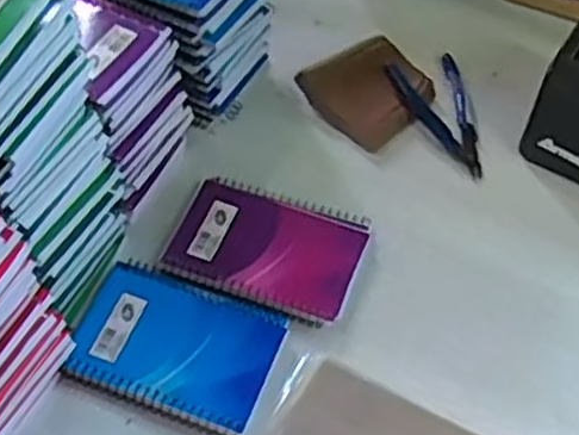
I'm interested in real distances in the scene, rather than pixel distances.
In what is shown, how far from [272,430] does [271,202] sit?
18.1 cm

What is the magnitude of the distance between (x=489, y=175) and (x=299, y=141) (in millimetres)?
151

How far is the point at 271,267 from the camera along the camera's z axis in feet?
1.911

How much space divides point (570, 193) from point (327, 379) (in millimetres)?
253

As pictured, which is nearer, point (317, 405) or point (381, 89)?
point (317, 405)

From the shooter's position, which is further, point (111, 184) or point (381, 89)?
point (381, 89)

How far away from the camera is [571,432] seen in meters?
0.522

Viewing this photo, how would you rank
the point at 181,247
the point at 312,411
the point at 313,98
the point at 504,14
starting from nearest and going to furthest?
the point at 312,411 < the point at 181,247 < the point at 313,98 < the point at 504,14

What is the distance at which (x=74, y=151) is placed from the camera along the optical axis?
1.617 feet

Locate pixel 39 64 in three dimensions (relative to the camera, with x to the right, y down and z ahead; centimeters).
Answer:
(-13.0, -7.9, 42.8)

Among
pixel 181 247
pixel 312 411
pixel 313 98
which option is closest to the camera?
pixel 312 411

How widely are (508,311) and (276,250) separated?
16.8cm

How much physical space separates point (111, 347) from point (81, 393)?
1.41 inches

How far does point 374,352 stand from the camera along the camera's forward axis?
1.815ft

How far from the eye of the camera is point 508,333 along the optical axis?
1.866 feet

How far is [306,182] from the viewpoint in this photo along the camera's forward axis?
0.634 metres

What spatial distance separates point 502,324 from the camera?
572mm

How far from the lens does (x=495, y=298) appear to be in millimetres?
585

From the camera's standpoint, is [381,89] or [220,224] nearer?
[220,224]

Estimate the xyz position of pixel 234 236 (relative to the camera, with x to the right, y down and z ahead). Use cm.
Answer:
(-4.0, 1.4, 59.7)

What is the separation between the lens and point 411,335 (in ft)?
1.843

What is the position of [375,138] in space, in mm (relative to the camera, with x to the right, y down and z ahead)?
(69, -63, 665)

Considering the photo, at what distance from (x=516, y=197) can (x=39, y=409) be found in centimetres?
38.1
